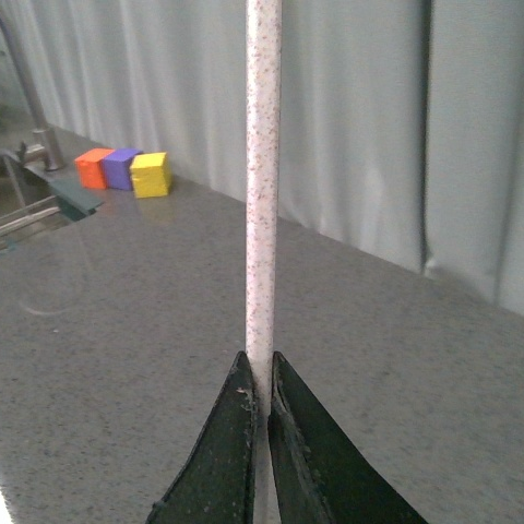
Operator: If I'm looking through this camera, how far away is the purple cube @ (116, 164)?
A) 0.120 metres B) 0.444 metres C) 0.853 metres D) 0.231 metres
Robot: C
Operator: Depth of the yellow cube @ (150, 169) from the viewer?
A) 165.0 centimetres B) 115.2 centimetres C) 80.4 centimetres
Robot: C
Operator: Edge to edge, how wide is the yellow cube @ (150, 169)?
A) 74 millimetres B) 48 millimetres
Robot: A
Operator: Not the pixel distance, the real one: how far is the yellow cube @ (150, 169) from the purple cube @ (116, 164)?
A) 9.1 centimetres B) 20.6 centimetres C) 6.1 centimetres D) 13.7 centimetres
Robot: A
